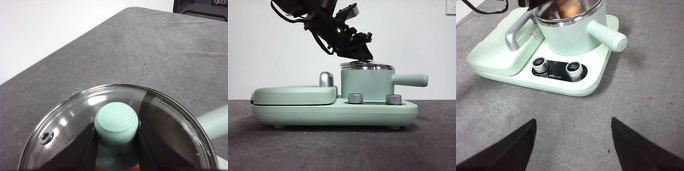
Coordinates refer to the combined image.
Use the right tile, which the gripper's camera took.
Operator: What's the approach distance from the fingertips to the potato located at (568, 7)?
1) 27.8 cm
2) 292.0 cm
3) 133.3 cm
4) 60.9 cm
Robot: 1) 27.8 cm
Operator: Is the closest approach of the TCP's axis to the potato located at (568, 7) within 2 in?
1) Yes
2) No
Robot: 2) No
